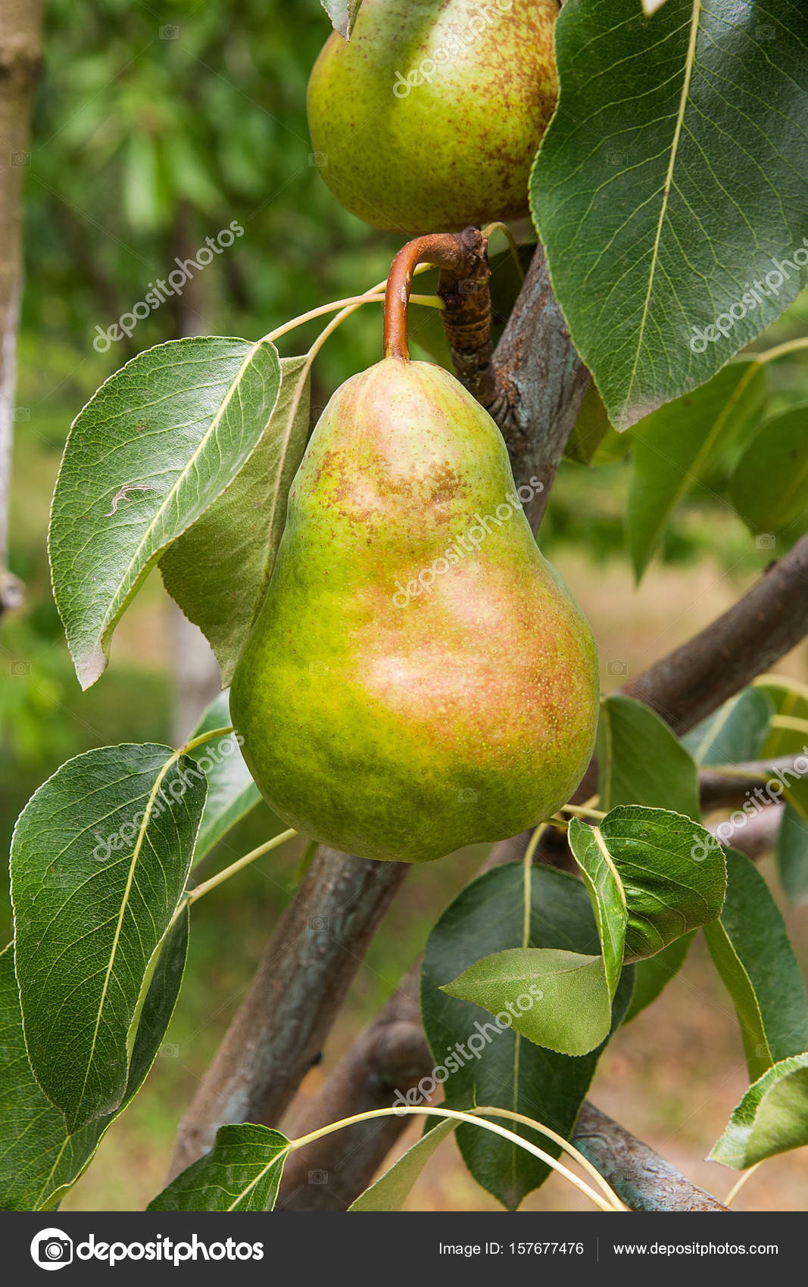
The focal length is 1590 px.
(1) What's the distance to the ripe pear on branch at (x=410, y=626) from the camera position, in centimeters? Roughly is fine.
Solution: approximately 30 cm
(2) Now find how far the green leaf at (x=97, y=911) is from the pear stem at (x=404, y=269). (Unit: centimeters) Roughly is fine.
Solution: approximately 15 cm
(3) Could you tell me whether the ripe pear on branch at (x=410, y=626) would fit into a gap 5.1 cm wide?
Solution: no
